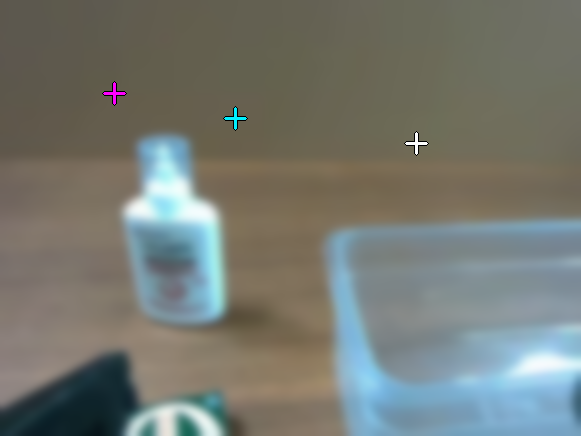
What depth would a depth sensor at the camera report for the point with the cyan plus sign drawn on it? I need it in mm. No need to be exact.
Somewhere near 602 millimeters.

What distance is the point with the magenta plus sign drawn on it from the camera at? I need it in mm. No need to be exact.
Depth: 582 millimeters.

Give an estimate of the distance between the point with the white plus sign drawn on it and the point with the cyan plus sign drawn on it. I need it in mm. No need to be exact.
It's about 246 millimeters.

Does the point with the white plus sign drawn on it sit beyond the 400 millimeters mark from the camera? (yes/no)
yes

